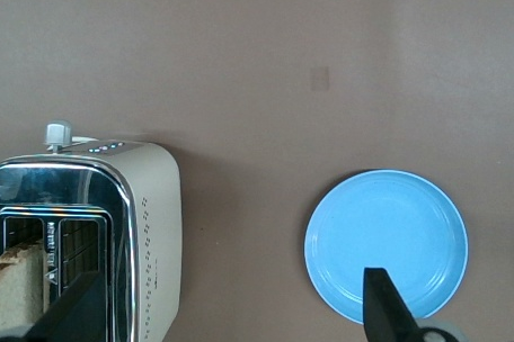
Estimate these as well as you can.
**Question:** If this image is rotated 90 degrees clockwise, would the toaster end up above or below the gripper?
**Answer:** Above

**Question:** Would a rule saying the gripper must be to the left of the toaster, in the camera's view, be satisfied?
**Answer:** No

